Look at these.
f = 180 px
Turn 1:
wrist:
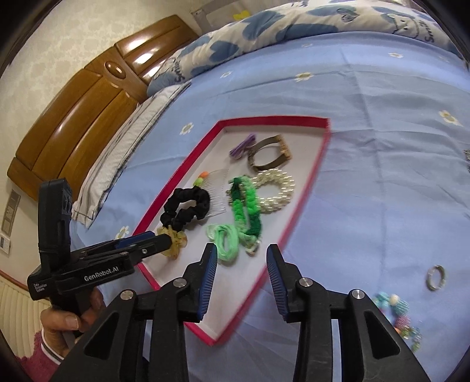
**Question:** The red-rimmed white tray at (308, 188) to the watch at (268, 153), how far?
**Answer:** About 3.8 inches

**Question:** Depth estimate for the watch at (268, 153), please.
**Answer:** About 9.9 inches

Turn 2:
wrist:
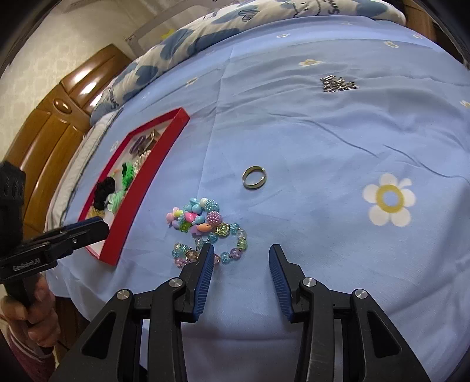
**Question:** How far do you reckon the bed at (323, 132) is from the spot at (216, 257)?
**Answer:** About 6.2 inches

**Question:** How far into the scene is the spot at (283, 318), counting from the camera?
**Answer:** About 3.7 inches

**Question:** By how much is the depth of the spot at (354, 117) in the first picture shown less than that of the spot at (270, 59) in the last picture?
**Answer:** 3.9 inches

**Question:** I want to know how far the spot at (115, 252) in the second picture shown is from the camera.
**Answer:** About 7.5 inches

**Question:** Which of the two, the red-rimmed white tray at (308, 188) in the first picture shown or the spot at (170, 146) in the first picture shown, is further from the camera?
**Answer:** The spot at (170, 146) in the first picture shown

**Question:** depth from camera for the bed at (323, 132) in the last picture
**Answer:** About 6.3 inches

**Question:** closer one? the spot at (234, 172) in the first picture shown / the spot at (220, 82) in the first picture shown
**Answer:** The spot at (234, 172) in the first picture shown

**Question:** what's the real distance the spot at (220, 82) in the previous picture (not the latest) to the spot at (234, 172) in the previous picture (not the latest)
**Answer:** About 17.9 inches

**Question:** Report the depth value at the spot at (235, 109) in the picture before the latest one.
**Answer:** About 14.5 inches

